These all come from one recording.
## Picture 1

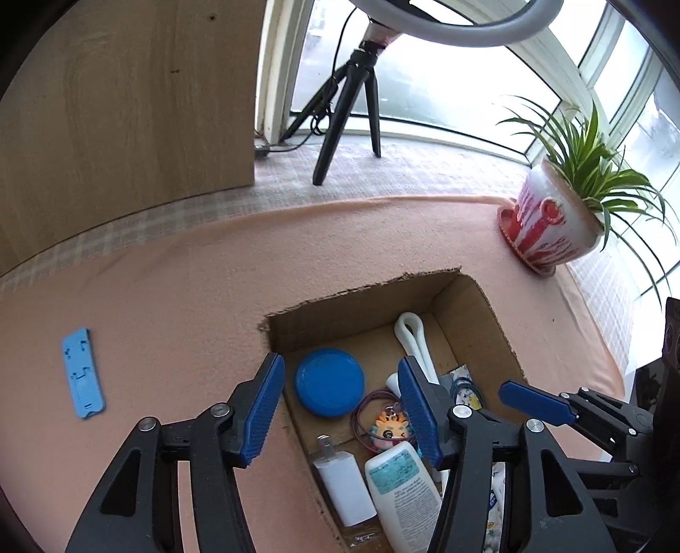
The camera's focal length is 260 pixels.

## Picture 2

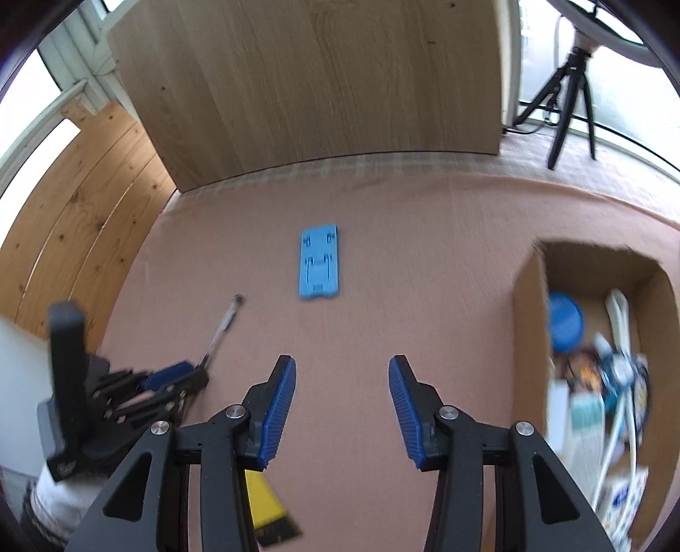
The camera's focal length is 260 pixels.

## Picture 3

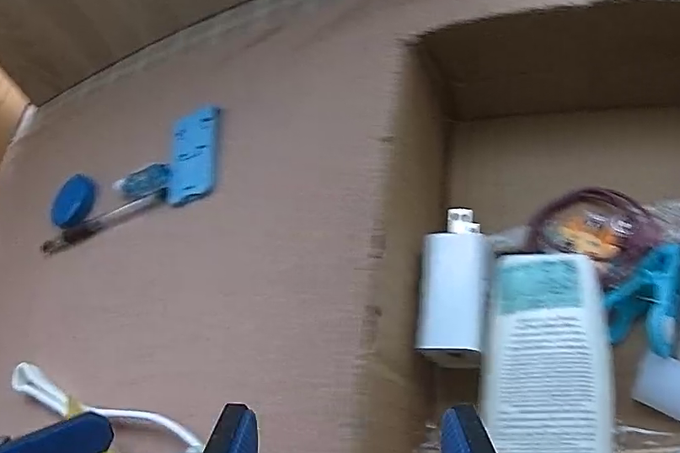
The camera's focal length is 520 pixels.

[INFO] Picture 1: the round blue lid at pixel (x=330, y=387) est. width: 53 millimetres
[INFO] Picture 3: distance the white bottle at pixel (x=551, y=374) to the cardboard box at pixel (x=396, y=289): 64 millimetres
